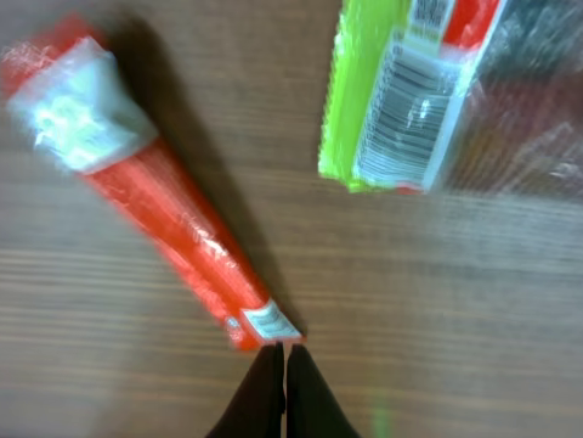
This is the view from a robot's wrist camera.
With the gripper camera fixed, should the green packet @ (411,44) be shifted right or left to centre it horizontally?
left
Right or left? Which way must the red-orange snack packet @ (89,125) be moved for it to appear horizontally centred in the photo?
right
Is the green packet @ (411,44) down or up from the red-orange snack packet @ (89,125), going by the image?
up
